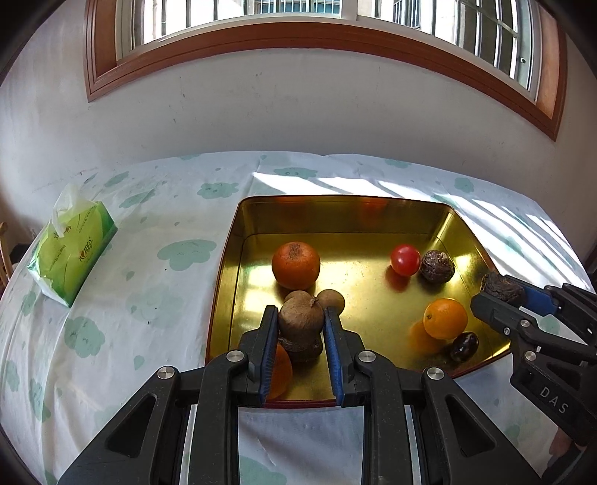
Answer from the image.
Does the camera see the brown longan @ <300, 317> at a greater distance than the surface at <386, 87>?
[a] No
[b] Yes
[a] No
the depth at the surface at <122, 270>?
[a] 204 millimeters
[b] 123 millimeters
[a] 204 millimeters
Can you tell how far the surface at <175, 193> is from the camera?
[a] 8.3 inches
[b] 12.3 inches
[b] 12.3 inches
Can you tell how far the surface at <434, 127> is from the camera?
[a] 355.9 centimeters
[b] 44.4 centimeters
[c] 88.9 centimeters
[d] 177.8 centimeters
[b] 44.4 centimeters
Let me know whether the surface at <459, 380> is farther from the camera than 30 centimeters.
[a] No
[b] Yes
[a] No
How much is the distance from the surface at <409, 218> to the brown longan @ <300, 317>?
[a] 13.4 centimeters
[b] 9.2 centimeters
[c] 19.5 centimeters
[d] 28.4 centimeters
[c] 19.5 centimeters
